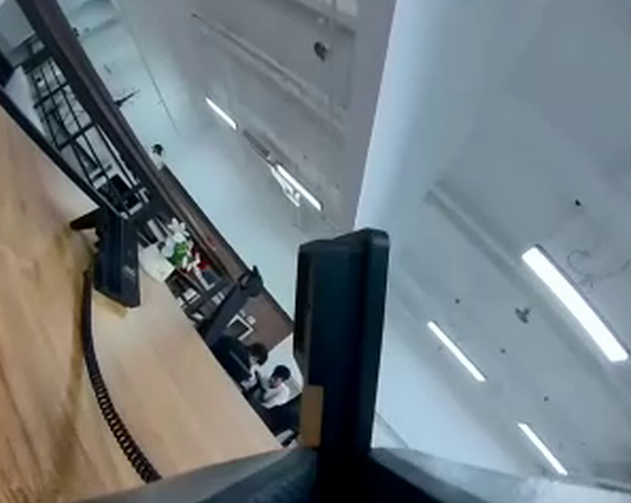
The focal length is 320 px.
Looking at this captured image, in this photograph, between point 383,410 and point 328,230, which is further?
point 328,230

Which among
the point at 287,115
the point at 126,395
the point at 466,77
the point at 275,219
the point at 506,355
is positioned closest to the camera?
the point at 126,395

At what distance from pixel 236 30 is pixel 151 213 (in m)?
5.00

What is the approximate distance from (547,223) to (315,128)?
338.3 centimetres

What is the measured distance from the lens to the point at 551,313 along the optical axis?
3.16 meters

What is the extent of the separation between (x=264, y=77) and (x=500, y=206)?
4.03 m

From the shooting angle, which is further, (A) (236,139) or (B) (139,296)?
(A) (236,139)

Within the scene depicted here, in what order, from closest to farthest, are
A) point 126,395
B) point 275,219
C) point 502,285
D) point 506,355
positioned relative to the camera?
point 126,395 → point 502,285 → point 506,355 → point 275,219

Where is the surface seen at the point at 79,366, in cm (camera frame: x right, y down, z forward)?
(-28.7, 13.2, 32.4)

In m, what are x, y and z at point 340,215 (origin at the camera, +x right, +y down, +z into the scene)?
(0.240, -0.344, 3.020)

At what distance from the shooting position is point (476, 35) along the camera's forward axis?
175.2 centimetres

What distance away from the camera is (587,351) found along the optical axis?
2.90 meters

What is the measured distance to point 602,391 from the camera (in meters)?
2.93

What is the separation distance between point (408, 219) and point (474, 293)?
144.1 cm

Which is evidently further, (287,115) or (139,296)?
(287,115)

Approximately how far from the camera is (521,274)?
3282mm

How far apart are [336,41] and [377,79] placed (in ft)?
7.73

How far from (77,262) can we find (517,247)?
3788 mm

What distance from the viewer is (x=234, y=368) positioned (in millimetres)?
2456

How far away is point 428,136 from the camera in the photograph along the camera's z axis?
2.52m

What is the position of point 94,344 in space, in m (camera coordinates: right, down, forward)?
(-0.314, 0.126, 0.392)

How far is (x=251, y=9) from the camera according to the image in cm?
418.3

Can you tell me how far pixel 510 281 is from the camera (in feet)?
11.44
